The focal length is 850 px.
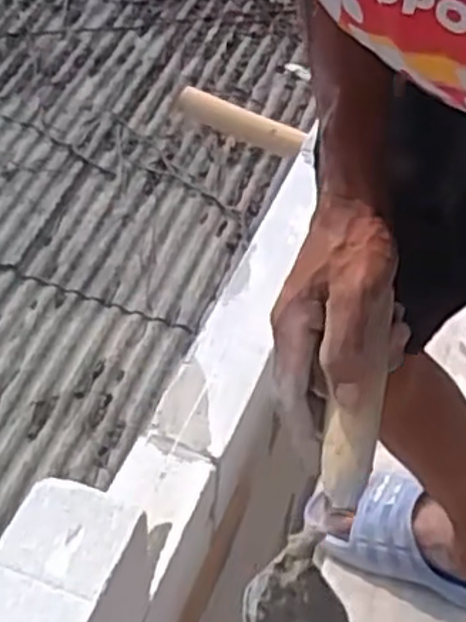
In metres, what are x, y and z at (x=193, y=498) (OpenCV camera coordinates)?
(-0.043, 0.205, 0.947)

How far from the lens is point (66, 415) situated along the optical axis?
2418 millimetres

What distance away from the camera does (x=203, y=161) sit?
2911 mm

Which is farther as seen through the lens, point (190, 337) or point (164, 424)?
point (190, 337)

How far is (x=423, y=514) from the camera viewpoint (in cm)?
92.4

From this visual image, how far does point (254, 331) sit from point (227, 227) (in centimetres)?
169.1

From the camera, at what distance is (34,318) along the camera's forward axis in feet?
8.459

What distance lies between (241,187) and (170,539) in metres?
2.058

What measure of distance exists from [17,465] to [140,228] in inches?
33.00

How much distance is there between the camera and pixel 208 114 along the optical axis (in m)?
1.554

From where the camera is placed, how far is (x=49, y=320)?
2569mm

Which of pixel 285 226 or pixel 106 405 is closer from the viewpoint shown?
pixel 285 226

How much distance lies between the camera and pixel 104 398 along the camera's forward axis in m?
2.444

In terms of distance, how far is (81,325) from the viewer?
256.5cm

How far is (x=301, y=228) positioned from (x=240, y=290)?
0.551 ft

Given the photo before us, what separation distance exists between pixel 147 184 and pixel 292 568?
2.463 m

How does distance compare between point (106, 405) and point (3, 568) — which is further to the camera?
point (106, 405)

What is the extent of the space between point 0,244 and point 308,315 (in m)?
2.361

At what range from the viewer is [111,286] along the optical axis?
2632 mm

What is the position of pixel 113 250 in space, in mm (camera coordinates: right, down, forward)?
(-375, -191, 2699)

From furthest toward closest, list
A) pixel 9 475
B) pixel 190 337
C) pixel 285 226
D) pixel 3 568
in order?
1. pixel 190 337
2. pixel 9 475
3. pixel 285 226
4. pixel 3 568

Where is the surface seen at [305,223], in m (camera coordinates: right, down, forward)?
(0.108, -0.130, 1.256)

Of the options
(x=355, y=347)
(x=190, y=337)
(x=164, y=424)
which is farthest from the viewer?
(x=190, y=337)
